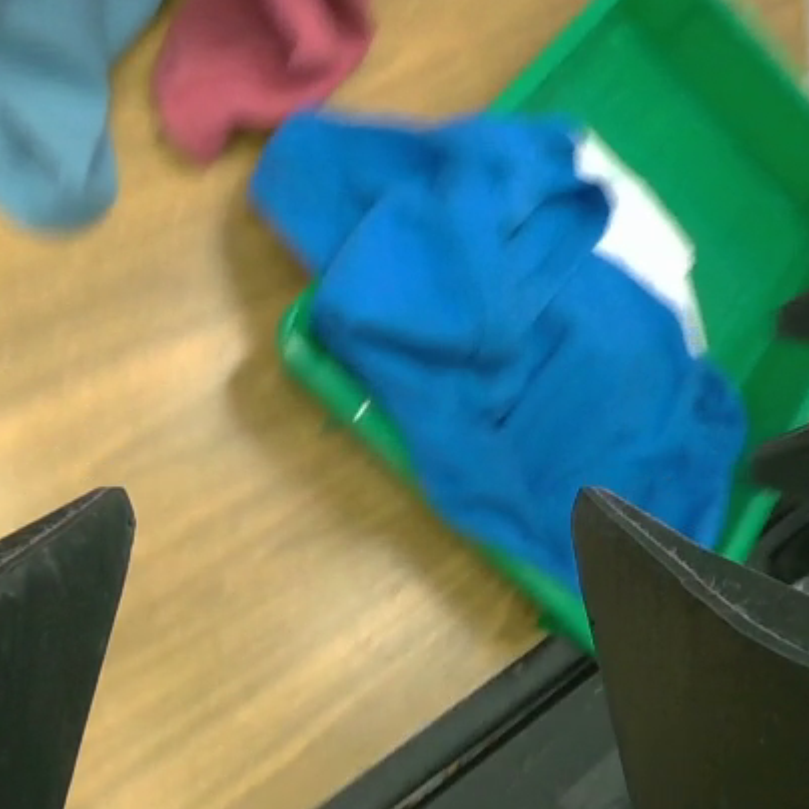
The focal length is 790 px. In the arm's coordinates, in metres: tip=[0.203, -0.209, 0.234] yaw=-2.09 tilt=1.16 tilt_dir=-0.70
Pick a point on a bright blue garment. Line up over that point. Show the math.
Bright blue garment: at (535, 379)
Where the gripper would land: (177, 565)
Offset right in the image: about 0.159 m
Offset up in the image: about 0.089 m
Image right, in the arm's axes = (cos(yaw), sin(yaw)) = (cos(-2.09), sin(-2.09)) = (-0.496, -0.868)
Image up, in the arm's axes = (-sin(yaw), cos(yaw)) = (0.868, -0.496)
Move = offset right * image right + offset up * image up = 0.159 * (-0.496, -0.868) + 0.089 * (0.868, -0.496) = (-0.002, -0.182) m
New position = tip + move = (0.203, -0.209) + (-0.002, -0.182) = (0.201, -0.391) m
Distance to move = sqrt((-0.002)^2 + (-0.182)^2) = 0.182 m
Lined up before the move (within 0.02 m)? 0.182 >= 0.02, so no
